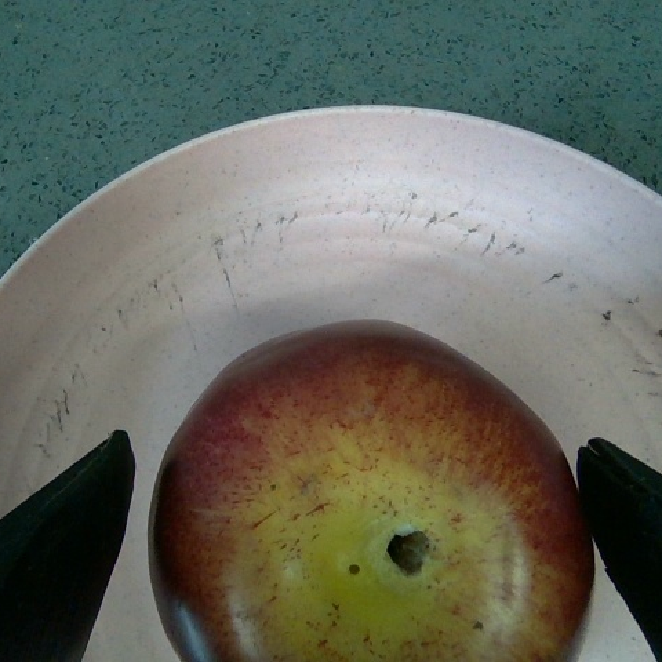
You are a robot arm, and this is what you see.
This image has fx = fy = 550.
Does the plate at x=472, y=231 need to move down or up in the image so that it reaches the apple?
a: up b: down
b
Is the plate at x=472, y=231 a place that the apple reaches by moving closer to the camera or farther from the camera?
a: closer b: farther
b
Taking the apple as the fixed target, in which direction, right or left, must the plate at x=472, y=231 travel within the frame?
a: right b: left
b
